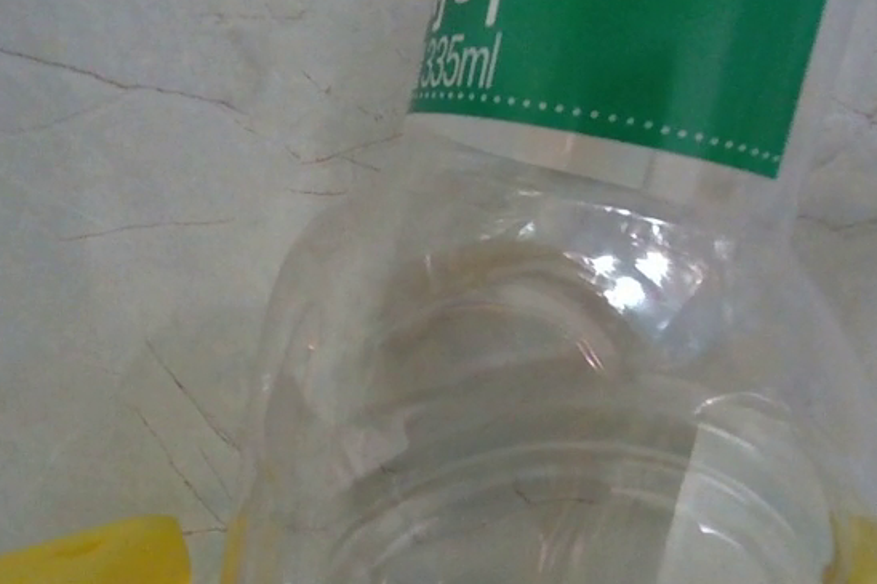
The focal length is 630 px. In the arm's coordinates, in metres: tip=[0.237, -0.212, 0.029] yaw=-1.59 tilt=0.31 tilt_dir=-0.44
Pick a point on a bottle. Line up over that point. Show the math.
Bottle: pixel (568, 452)
Where the gripper would land: (476, 510)
Error right in the picture ≈ 0.016 m
Error up in the picture ≈ 0.010 m
Picture right, in the arm's axes = (cos(yaw), sin(yaw)) = (cos(-1.59), sin(-1.59)) = (-0.019, -1.000)
Picture up, in the arm's axes = (-sin(yaw), cos(yaw)) = (1.000, -0.019)
Move = error right * picture right + error up * picture up = 0.016 * (-0.019, -1.000) + 0.010 * (1.000, -0.019) = (0.010, -0.016) m
Target = tip + move = (0.237, -0.212) + (0.010, -0.016) = (0.247, -0.228) m
Length of the move = sqrt(0.010^2 + (-0.016)^2) = 0.019 m
Already lined up (within 0.02 m)? 0.019 < 0.02, so yes
